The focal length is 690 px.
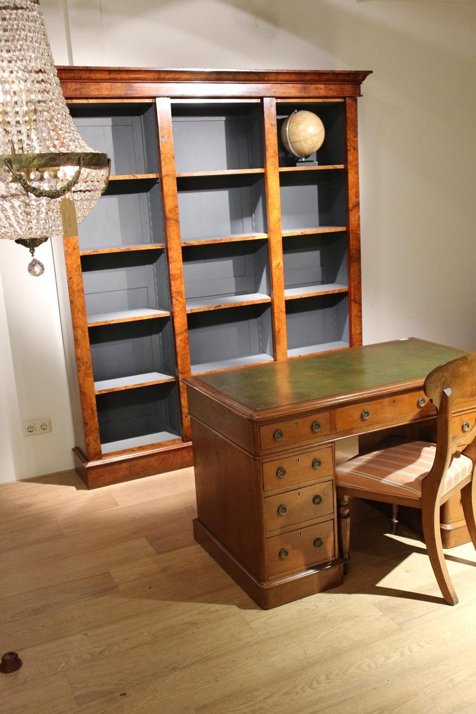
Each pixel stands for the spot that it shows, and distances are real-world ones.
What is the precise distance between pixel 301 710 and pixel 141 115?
3.39m

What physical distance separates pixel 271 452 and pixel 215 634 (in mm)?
729

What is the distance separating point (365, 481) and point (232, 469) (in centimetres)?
54

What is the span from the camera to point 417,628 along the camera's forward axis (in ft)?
8.46

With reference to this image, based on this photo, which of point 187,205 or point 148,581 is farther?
point 187,205

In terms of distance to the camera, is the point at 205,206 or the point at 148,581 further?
the point at 205,206

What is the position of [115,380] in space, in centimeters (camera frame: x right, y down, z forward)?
(-77, 15, 430)

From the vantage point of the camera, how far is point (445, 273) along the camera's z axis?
18.2 ft

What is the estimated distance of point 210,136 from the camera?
447cm

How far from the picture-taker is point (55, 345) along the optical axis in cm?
425

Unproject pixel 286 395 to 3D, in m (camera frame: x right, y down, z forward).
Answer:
(0.20, 0.16, 2.79)

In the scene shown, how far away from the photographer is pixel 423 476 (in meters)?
2.71

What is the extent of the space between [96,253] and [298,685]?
2638 mm

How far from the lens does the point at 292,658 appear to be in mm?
2461

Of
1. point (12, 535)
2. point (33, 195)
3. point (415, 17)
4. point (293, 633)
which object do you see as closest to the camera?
point (33, 195)

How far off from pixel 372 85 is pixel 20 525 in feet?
12.4

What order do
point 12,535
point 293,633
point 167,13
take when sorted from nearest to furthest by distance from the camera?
point 293,633, point 12,535, point 167,13

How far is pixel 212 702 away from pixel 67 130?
73.4 inches

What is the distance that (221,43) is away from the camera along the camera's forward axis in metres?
4.42

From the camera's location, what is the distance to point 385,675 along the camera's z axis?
2.34 m

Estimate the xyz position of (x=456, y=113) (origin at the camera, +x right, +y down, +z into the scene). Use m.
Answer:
(1.71, -1.90, 5.35)

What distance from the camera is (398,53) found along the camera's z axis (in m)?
5.03
